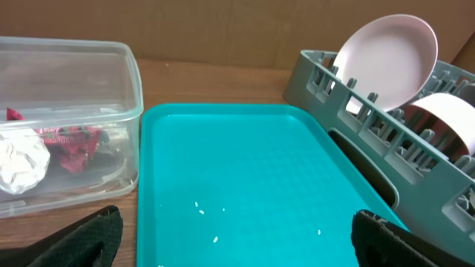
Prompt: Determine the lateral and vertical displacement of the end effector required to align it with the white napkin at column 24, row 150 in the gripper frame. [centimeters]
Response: 19.9 centimeters to the left / 4.0 centimeters down.

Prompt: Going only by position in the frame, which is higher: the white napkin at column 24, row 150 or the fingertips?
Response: The white napkin at column 24, row 150.

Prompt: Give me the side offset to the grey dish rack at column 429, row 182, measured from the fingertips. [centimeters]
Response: 22.4 centimeters to the right.

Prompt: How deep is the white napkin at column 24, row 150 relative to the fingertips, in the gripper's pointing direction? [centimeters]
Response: 12.2 centimeters.

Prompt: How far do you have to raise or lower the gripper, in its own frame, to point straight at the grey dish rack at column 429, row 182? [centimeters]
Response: 10.0 centimeters down.

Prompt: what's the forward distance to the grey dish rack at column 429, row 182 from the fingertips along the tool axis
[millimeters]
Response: 155 millimeters.

